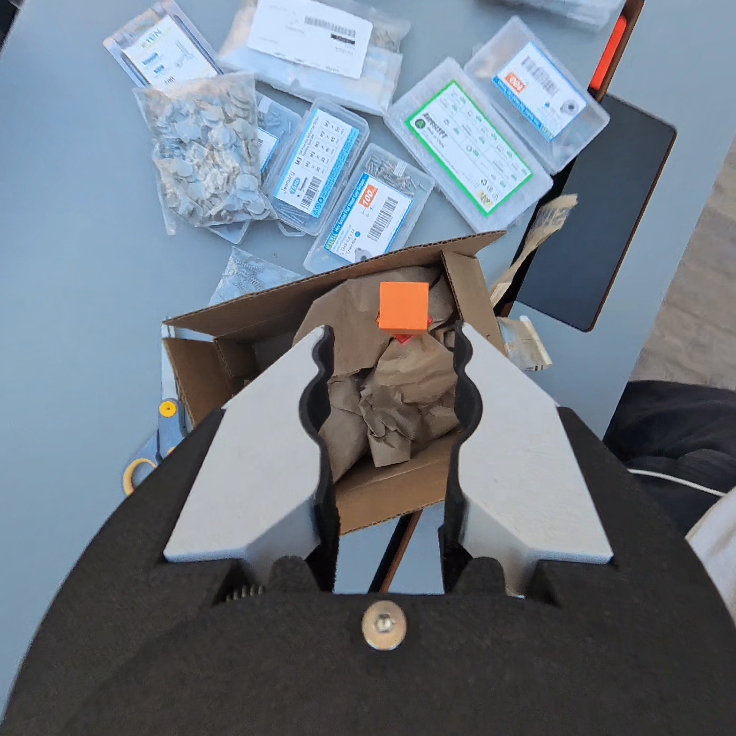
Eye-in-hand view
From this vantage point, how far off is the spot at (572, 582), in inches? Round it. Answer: approximately 2 inches
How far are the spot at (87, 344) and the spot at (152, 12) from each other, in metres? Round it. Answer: approximately 0.35 metres
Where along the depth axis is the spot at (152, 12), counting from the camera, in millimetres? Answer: approximately 404 millimetres
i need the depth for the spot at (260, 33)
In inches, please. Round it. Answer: approximately 15 inches
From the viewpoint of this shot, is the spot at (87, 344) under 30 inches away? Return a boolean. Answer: true
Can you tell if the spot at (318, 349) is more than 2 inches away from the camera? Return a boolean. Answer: true
